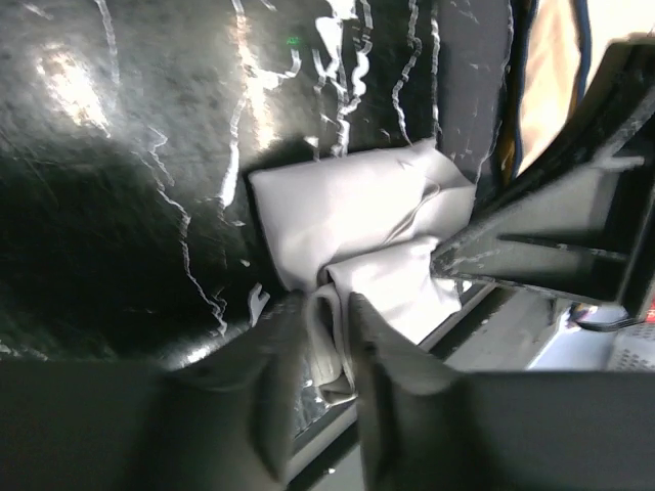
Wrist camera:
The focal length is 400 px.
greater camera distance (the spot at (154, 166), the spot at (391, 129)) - The spot at (391, 129).
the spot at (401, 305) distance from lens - 17.8 cm.
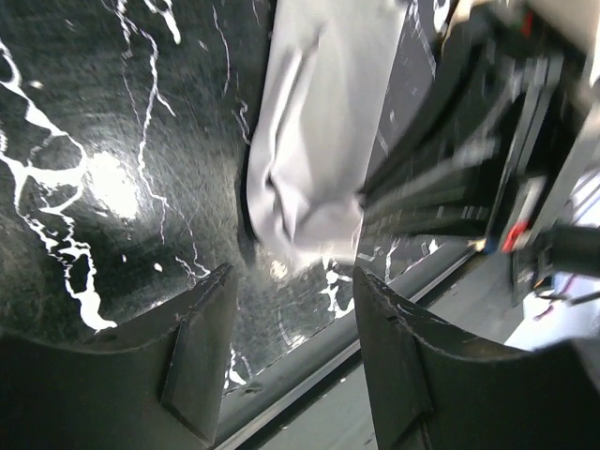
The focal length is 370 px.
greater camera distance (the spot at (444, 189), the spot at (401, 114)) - The spot at (401, 114).
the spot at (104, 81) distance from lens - 14.4 cm.
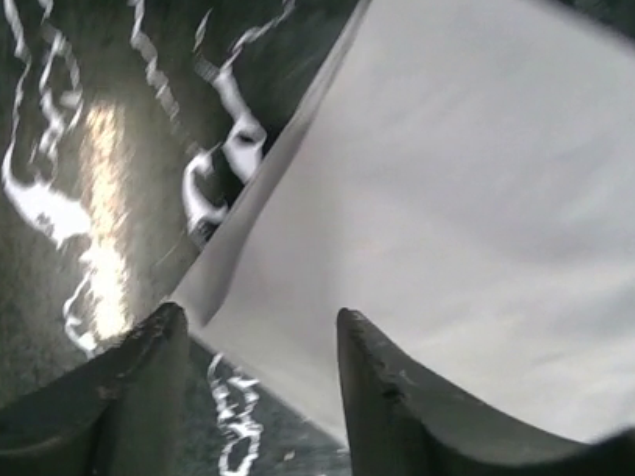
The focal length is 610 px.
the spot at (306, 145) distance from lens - 18.4 cm.
